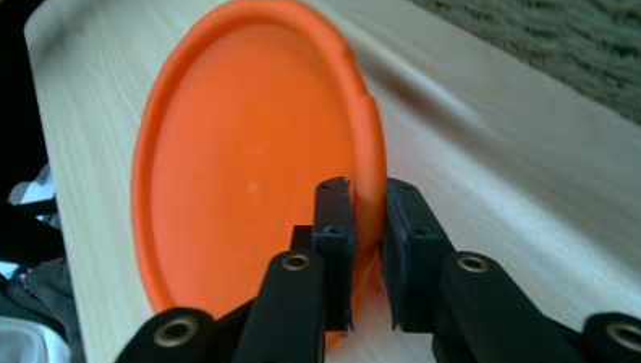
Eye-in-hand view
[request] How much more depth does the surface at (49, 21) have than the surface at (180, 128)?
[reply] Approximately 20.7 cm
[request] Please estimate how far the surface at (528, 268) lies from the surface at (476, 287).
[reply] Approximately 6.9 cm
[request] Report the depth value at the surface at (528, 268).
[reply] Approximately 11.5 cm
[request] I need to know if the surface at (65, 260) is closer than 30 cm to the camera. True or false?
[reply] False
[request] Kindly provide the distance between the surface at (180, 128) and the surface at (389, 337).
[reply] Approximately 15.4 cm
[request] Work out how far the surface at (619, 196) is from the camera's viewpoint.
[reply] Approximately 11.1 cm
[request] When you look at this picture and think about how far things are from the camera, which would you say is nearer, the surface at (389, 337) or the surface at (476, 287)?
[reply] The surface at (476, 287)
